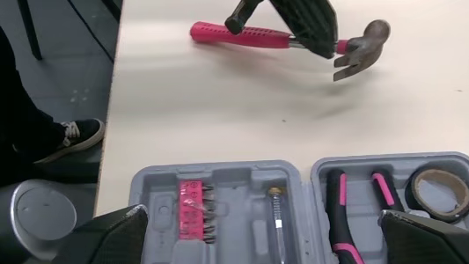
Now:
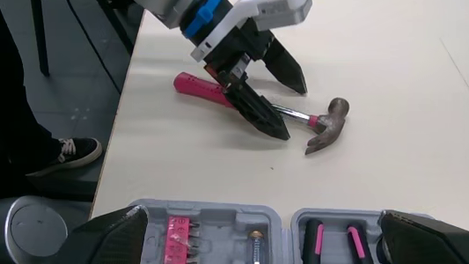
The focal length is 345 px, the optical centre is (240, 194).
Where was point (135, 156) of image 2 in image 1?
[136, 123]
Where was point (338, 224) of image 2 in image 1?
[362, 172]
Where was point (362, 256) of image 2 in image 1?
[392, 203]
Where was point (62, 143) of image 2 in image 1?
[65, 127]
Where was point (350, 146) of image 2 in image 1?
[366, 88]
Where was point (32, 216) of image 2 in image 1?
[37, 200]
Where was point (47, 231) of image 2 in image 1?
[57, 211]
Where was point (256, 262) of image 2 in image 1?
[277, 220]
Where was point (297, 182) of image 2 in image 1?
[313, 133]
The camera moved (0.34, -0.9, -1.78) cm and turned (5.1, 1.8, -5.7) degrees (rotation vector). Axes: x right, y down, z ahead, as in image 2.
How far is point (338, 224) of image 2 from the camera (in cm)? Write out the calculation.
Same point in image 1: (362, 172)
Lens distortion: small
Corrected for the turn = (362, 172) rotated by (-5.1, -1.8, 5.7) degrees = (350, 214)
Parallax in x = 350 - 338 = 12 px
Pixels from centre = 350 - 240 = 110 px
Depth = (focal length * move right - pixels from centre * move ahead) / parallax = (345 * 0.34 - 110 * (-1.78)) / 12 = (117.3 - (-195.8)) / 12 = 313.1 / 12 = 26.1 cm
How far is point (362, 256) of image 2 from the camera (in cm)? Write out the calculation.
Same point in image 1: (392, 203)
Lens distortion: small
Corrected for the turn = (392, 203) rotated by (-5.1, -1.8, 5.7) degrees = (377, 248)
Parallax in x = 377 - 362 = 15 px
Pixels from centre = 377 - 240 = 137 px
Depth = (focal length * move right - pixels from centre * move ahead) / parallax = (345 * 0.34 - 137 * (-1.78)) / 15 = (117.3 - (-243.86)) / 15 = 361.16 / 15 = 24.1 cm
